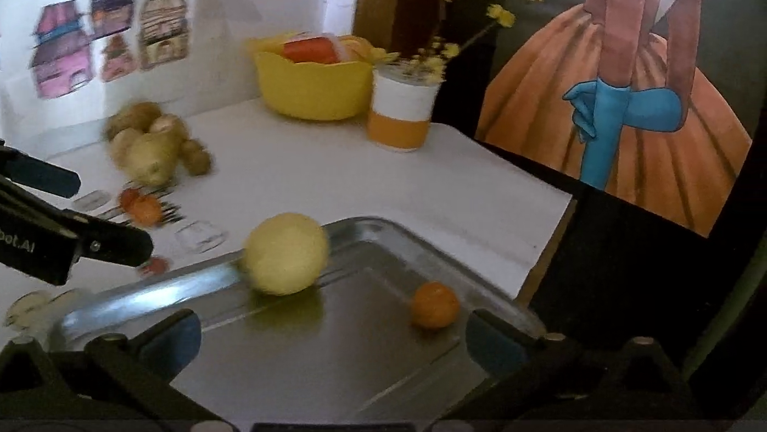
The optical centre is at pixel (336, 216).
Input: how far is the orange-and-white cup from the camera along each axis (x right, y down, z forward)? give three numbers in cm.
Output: (8.5, -13.4, 47.6)
